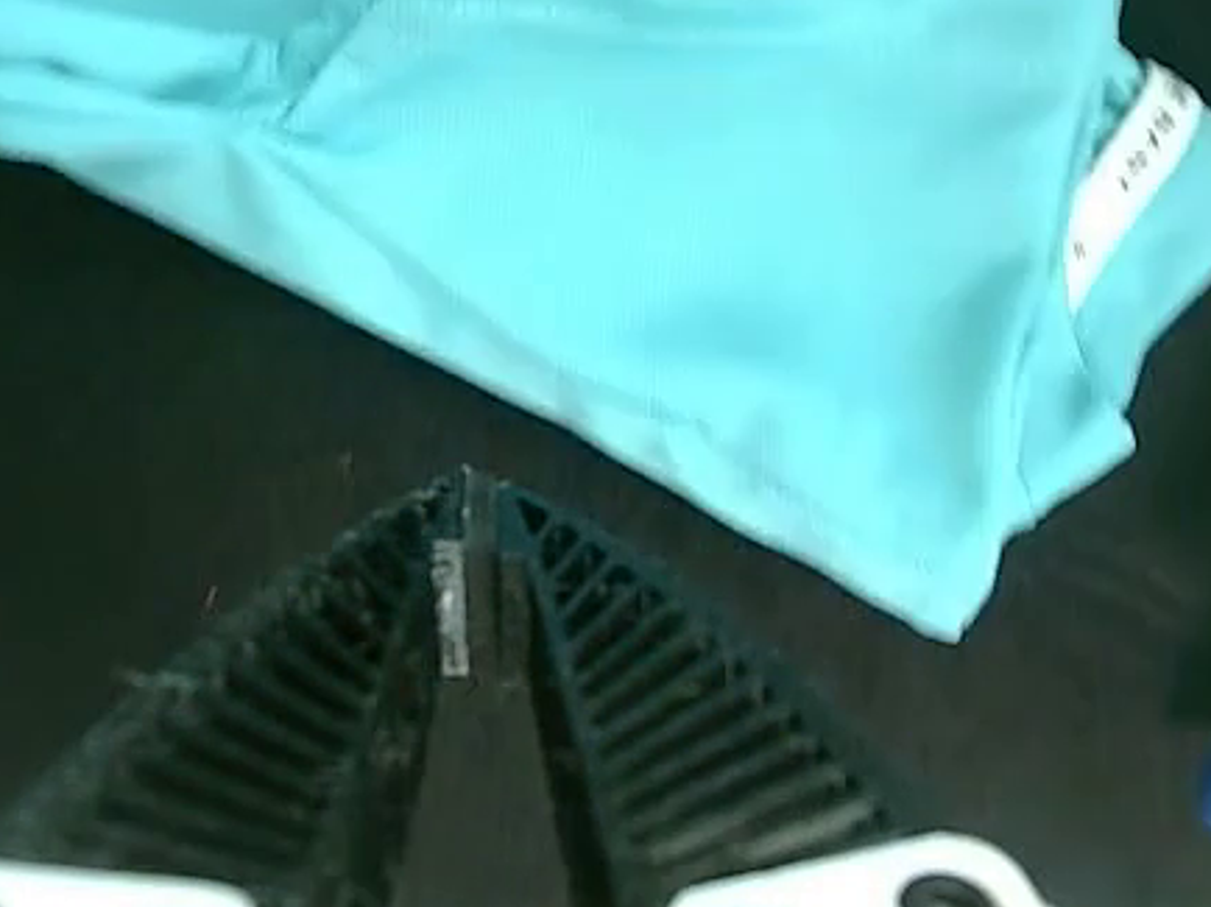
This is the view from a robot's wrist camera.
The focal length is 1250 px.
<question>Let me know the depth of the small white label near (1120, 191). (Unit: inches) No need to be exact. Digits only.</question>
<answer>9</answer>
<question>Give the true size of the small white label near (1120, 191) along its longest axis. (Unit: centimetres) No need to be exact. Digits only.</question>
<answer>4</answer>
